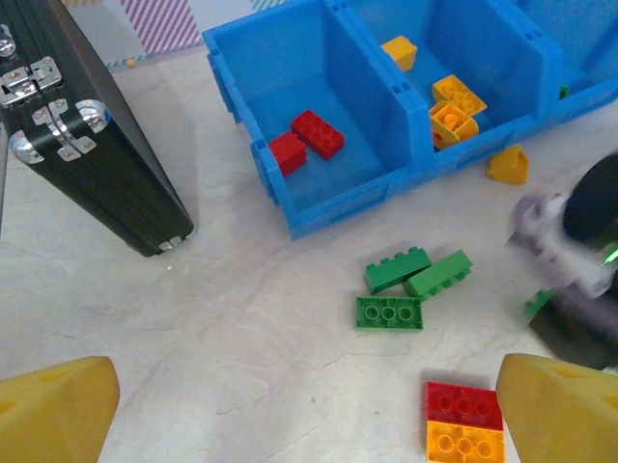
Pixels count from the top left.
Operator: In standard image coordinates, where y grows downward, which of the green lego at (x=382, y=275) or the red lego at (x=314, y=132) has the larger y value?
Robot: the green lego
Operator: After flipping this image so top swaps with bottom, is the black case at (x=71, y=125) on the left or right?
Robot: left
